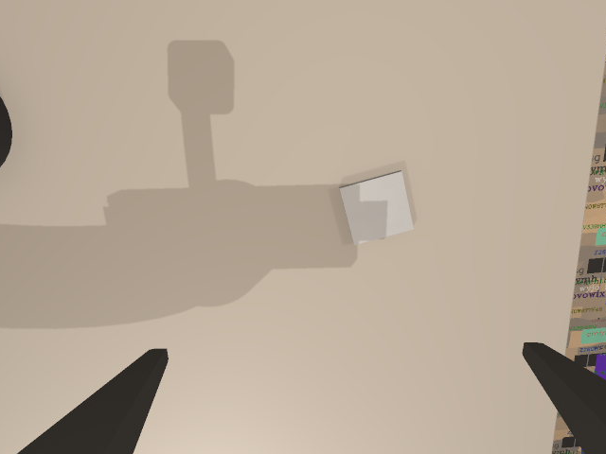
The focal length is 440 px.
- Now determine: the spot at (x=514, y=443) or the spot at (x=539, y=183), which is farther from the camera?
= spot at (x=514, y=443)
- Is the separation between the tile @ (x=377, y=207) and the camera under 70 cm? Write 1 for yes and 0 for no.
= 1
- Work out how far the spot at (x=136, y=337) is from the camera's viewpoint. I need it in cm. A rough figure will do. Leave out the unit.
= 38
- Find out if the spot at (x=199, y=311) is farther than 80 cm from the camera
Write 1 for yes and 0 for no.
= 0
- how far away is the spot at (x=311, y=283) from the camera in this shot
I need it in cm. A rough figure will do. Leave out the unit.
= 37
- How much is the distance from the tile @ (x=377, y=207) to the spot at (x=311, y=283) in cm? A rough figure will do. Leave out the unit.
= 8
